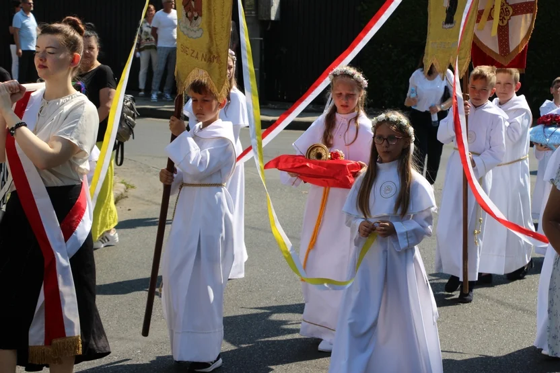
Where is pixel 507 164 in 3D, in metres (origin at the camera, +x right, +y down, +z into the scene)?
(1.98, -0.19, 7.22)

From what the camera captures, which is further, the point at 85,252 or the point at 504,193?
the point at 504,193

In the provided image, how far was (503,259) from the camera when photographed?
700 centimetres

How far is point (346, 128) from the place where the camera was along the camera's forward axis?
18.1ft

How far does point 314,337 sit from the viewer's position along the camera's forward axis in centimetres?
549

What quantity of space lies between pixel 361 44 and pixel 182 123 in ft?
5.85

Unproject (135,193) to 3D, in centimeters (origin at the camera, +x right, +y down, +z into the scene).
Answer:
(-172, 9, 986)

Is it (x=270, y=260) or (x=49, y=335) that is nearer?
(x=49, y=335)

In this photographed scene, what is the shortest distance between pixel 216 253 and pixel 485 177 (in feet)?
9.10

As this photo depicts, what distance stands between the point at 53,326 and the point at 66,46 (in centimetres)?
138

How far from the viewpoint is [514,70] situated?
7.02 metres

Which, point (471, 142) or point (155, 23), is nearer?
point (471, 142)

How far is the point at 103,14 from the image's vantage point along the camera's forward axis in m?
20.0

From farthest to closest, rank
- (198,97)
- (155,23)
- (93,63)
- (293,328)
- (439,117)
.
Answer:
(155,23) → (439,117) → (93,63) → (293,328) → (198,97)

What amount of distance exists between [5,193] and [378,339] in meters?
2.14

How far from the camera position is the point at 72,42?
413 cm

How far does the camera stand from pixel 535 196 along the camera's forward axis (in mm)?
8805

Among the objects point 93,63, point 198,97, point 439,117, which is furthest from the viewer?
point 439,117

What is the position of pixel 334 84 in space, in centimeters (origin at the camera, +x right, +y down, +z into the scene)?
(36, -68, 550)

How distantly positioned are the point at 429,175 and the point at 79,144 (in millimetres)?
7337

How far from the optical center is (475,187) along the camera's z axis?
543cm

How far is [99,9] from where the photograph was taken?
65.9 feet

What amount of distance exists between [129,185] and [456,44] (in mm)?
5363
